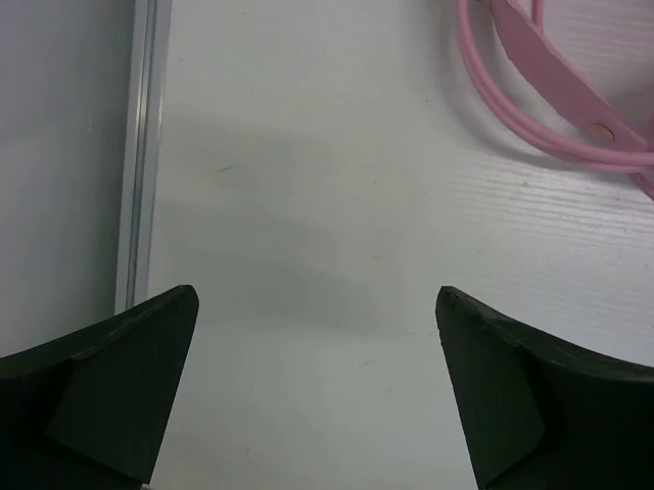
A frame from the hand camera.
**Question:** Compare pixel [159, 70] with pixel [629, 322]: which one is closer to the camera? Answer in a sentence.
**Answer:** Pixel [629, 322] is the nearer one.

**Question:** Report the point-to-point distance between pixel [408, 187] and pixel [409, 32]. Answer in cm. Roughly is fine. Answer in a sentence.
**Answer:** That's roughly 9 cm.

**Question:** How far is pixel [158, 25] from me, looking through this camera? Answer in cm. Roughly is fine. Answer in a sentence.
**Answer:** The depth is 27 cm.

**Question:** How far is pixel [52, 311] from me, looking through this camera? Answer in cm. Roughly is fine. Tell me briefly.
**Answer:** Maybe 33 cm.

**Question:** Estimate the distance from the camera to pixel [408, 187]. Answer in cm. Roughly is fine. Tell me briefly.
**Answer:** 25 cm from the camera.

